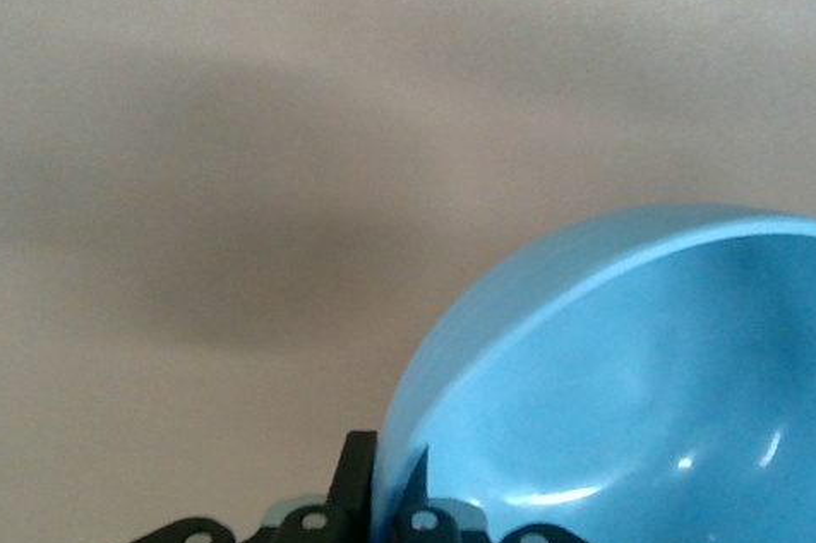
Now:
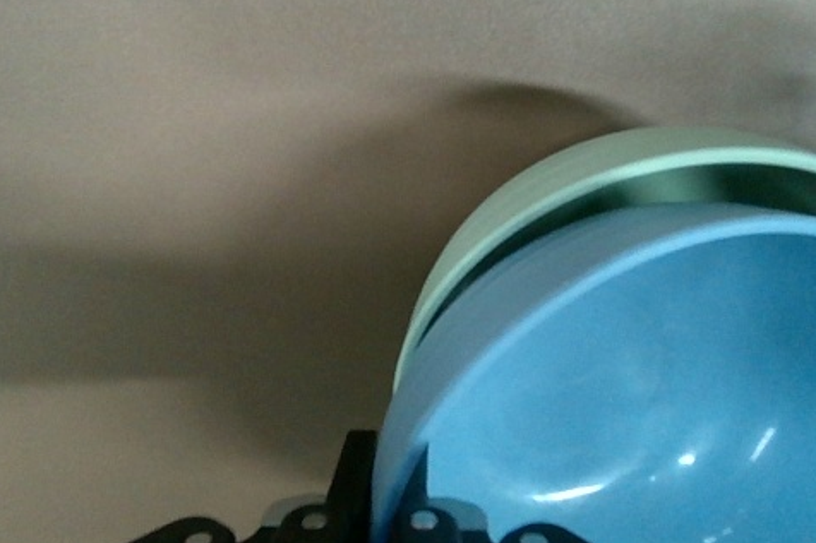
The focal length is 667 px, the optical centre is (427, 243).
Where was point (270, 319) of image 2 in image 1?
hidden
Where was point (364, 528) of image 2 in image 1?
on the gripper
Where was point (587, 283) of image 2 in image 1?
moved
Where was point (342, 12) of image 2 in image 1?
hidden
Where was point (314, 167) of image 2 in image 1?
hidden
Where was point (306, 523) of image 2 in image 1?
on the gripper
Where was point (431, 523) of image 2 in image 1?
on the gripper
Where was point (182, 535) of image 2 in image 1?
on the gripper
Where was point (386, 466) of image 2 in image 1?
on the gripper
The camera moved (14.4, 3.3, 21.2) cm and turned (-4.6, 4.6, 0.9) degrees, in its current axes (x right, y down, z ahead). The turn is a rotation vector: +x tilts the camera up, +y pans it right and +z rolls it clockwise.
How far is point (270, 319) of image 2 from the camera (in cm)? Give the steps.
Same point in image 1: hidden, so can't triangulate
Depth ≈ 19.1 cm
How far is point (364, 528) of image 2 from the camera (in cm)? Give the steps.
Same point in image 1: it moves with the camera, so can't triangulate
Depth ≈ 13.1 cm
